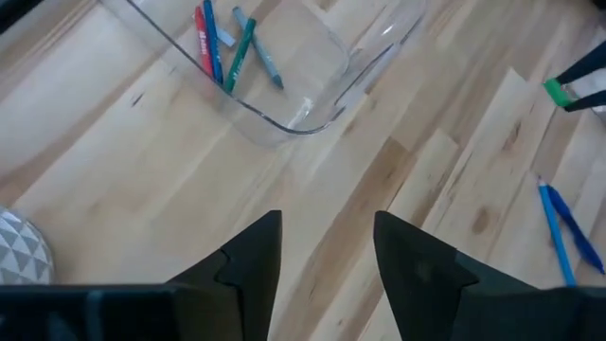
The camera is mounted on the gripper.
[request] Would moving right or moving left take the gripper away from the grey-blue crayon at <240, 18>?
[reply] Right
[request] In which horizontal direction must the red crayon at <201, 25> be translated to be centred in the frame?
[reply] Right
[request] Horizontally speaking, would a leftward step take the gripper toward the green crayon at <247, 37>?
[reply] Yes
